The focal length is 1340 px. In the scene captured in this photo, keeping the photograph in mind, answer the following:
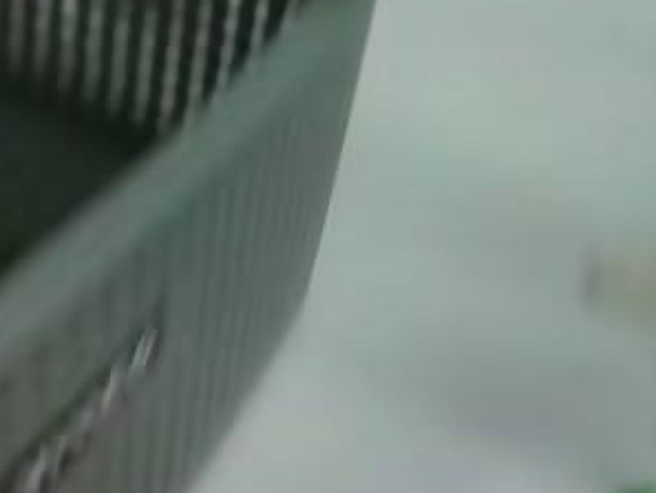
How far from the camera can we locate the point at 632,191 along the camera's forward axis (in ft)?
1.789

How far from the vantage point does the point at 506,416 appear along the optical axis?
438 millimetres

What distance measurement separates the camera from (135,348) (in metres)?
0.284

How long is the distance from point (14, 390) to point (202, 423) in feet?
0.400

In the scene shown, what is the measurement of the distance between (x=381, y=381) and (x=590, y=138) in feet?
0.603

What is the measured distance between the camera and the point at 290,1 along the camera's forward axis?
0.419 metres

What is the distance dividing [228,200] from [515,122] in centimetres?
29.0

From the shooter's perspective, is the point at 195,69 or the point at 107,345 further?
the point at 195,69

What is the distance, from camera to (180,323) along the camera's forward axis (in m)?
0.306

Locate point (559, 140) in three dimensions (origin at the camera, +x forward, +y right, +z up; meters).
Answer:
(0.565, 0.098, 0.045)

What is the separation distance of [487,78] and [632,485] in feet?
0.746

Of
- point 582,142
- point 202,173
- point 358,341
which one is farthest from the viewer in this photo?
point 582,142

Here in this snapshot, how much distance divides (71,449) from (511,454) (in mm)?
187

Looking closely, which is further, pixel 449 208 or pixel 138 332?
pixel 449 208

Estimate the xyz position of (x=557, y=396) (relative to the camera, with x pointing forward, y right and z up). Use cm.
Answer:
(44.8, 7.6, -5.0)

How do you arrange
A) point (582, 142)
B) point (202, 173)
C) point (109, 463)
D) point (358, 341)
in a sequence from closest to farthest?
1. point (202, 173)
2. point (109, 463)
3. point (358, 341)
4. point (582, 142)

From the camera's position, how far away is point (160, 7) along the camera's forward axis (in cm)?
44.5

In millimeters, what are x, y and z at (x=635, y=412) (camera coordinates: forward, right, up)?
(448, 102, -55)

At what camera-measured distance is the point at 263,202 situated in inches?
13.03

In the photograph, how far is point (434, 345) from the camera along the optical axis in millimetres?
458

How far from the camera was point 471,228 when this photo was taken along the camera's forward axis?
1.673 ft

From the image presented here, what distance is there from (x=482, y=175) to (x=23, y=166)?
0.584ft

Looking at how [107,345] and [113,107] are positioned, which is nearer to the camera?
[107,345]
